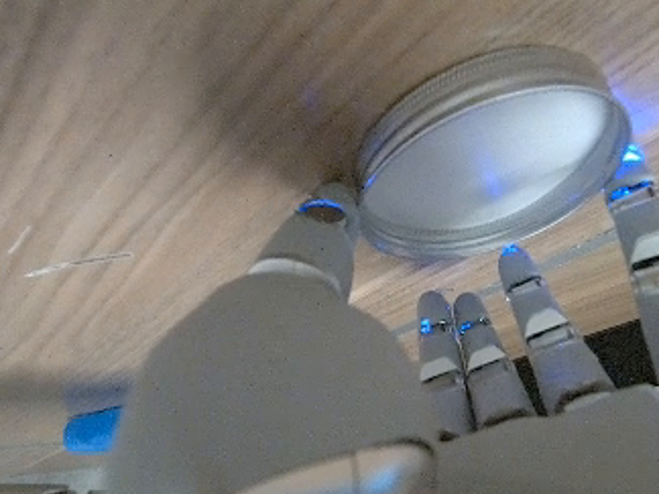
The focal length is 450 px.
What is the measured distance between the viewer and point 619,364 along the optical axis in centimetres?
39.6

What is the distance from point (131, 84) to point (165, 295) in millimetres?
111

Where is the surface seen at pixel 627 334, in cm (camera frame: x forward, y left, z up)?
(39.9, -29.1, -7.8)

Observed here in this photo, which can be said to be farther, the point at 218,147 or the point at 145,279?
the point at 145,279

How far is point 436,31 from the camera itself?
0.105 metres

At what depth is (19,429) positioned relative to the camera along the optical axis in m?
0.384

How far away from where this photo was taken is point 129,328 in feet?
0.763

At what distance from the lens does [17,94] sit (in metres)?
0.111

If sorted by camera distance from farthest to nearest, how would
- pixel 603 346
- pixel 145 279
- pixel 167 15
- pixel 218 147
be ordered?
1. pixel 603 346
2. pixel 145 279
3. pixel 218 147
4. pixel 167 15

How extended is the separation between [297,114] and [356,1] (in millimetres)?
32

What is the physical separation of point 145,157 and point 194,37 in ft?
0.131

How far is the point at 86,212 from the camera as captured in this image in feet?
0.488

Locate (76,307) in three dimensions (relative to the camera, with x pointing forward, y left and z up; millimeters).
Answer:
(205, 105, -25)

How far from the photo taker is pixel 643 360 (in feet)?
1.241

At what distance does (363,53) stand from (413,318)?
198 millimetres

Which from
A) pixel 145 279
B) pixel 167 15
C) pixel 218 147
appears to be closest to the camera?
pixel 167 15

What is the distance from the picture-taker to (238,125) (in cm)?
12.4

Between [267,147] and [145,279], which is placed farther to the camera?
[145,279]

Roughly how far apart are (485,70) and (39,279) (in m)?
0.166

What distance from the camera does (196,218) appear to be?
15.8 cm

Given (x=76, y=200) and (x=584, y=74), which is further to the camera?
(x=76, y=200)

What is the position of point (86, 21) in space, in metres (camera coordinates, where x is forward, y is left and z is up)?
(0.098, 0.045, 0.038)

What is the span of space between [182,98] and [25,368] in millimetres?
214
